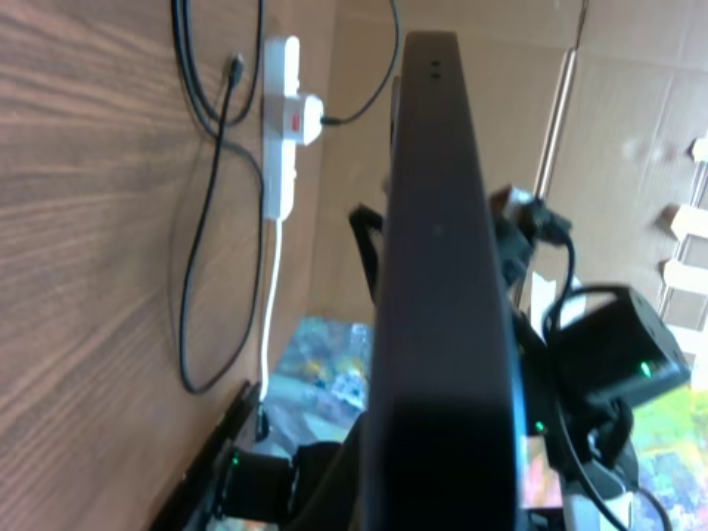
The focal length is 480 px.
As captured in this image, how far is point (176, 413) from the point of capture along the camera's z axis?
0.42 metres

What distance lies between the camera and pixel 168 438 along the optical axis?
0.42 m

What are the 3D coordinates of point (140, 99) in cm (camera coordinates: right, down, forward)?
(-12.8, -10.0, 30.0)

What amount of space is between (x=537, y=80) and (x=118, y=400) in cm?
86.0

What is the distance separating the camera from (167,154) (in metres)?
0.34

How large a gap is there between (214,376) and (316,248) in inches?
20.70

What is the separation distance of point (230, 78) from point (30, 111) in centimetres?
23.2

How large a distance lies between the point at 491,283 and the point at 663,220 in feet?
3.48

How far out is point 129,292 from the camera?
0.32 m

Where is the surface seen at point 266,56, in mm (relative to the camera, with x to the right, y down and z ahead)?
(-91, -219, 510)

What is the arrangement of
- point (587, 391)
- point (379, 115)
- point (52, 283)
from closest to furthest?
point (52, 283) < point (587, 391) < point (379, 115)

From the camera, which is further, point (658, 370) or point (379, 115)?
point (379, 115)

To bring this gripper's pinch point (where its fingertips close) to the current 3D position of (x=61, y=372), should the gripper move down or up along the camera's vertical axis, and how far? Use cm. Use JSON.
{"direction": "down", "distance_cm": 2.3}

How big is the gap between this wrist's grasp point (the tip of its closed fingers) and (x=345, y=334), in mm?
993

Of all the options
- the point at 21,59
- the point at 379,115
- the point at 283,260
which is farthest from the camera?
the point at 379,115

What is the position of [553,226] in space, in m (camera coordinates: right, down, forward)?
(0.149, -0.029, 0.344)

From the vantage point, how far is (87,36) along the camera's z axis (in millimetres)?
247

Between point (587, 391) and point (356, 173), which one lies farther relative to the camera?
point (356, 173)

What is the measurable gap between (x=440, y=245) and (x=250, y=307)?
21.66 inches

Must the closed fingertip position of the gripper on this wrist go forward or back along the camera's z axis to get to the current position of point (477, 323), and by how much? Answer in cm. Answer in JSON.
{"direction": "back", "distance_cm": 3.8}

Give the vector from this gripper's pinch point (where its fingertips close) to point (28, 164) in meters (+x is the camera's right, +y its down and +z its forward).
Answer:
(-0.150, -0.079, 0.128)

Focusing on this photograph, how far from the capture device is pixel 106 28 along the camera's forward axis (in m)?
0.26

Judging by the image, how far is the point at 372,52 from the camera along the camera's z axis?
89.2cm

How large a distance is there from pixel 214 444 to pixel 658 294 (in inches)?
36.36

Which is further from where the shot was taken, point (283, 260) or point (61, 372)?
point (283, 260)

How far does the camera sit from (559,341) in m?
0.31

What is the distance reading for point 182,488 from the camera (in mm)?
450
